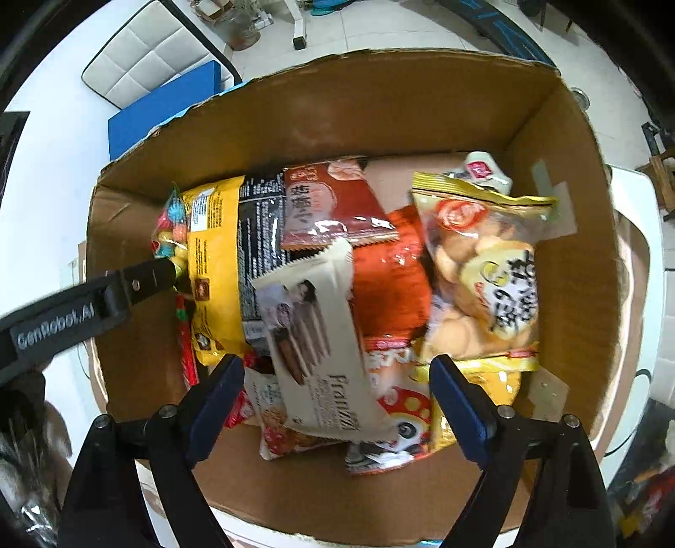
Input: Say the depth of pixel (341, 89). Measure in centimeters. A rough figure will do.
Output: 9cm
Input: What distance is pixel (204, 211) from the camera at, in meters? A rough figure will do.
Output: 0.17m
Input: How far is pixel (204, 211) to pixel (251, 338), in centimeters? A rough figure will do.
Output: 10cm
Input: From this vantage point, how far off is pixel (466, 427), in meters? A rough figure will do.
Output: 0.07m
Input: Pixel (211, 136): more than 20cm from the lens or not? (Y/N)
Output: N
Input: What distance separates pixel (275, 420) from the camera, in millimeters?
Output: 170mm
